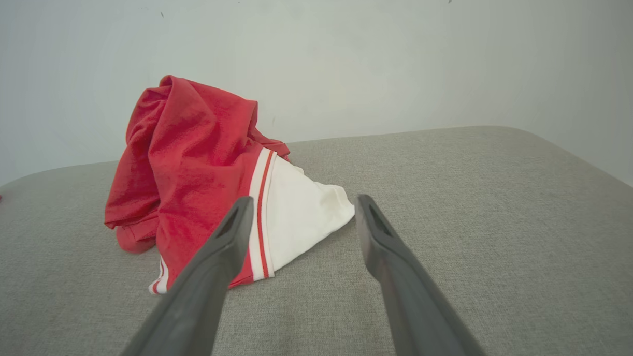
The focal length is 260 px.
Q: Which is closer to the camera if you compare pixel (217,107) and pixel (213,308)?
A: The closer one is pixel (213,308).
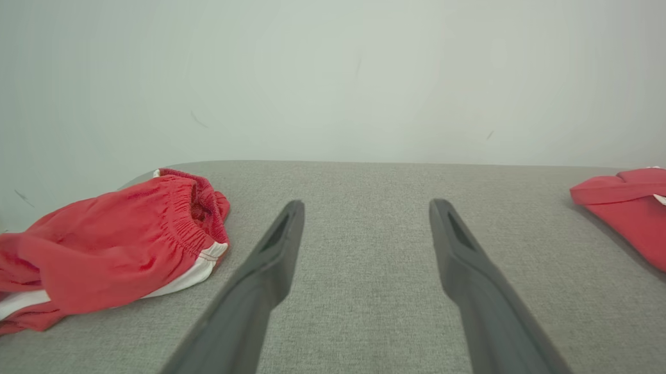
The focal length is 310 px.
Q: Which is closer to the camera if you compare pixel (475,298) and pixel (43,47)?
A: The closer one is pixel (475,298).
